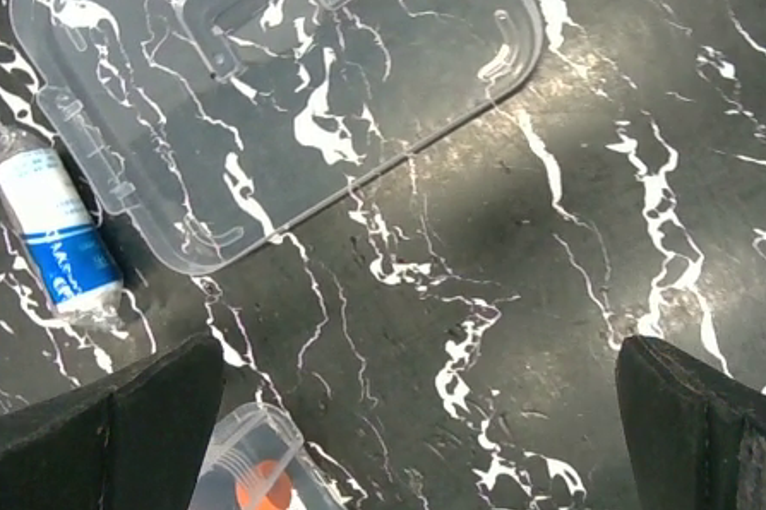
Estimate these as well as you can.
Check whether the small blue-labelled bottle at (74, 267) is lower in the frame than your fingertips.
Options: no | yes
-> no
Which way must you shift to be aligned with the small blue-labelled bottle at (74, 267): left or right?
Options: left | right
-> left
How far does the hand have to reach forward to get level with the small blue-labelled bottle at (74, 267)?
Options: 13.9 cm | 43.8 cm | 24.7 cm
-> 13.9 cm
